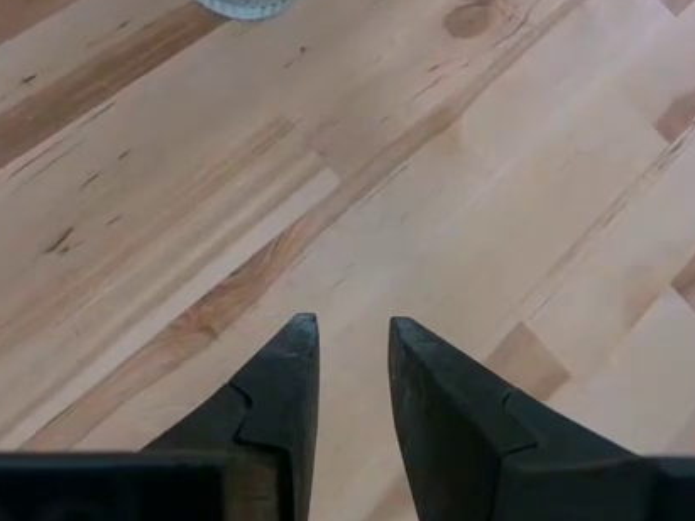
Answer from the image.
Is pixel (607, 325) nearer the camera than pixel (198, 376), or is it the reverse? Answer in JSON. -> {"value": "pixel (198, 376)"}
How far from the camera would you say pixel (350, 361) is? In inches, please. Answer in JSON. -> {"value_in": 8.6}
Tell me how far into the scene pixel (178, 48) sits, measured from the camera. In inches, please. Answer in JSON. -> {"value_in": 9.0}
